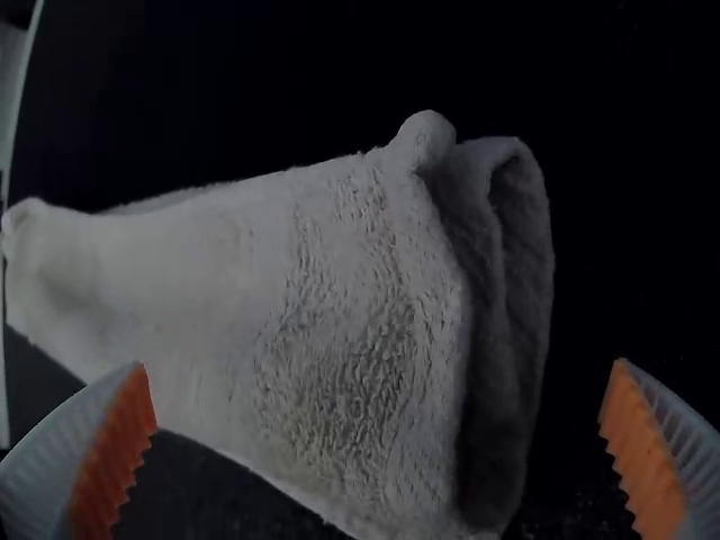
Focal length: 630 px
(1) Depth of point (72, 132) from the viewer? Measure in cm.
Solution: roughly 43.0 cm
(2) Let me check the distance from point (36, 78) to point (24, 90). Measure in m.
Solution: roughly 0.075 m
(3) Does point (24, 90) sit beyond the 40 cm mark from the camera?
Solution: yep
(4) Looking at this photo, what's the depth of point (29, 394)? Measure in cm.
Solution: roughly 48.9 cm
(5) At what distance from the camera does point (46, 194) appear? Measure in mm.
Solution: roughly 471 mm
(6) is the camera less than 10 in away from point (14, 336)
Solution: nope
